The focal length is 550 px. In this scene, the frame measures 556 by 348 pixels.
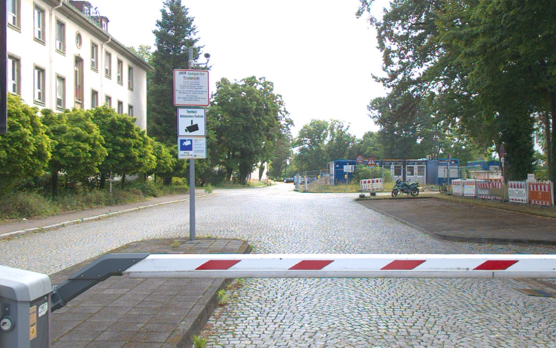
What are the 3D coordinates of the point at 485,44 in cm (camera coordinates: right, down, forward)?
(558, -333, 1463)

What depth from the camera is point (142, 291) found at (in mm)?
6732

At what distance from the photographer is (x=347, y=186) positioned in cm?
5116

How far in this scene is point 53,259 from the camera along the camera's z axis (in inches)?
431

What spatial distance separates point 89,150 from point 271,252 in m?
16.4

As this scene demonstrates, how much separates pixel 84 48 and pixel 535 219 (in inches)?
1288

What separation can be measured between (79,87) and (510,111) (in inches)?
1140

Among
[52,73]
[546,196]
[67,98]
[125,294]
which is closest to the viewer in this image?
[125,294]

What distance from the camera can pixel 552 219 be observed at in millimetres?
19114

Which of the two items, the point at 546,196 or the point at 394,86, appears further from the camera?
the point at 394,86

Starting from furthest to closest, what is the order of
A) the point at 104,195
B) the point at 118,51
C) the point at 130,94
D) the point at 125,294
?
the point at 130,94
the point at 118,51
the point at 104,195
the point at 125,294

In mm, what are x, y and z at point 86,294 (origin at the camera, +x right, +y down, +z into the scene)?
(-979, 589, 2882)

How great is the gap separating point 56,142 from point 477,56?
15.6 m

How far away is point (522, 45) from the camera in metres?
15.9

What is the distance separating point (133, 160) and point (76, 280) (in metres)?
28.7

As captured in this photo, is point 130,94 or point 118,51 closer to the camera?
point 118,51

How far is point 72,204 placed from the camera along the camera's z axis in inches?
1028

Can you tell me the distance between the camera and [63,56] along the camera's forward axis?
121 feet

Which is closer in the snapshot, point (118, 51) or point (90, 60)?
point (90, 60)

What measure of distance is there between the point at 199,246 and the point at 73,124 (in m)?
17.6

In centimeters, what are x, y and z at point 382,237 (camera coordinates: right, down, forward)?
(290, 167, 1515)

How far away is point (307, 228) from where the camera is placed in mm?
17172

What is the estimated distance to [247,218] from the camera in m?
20.6
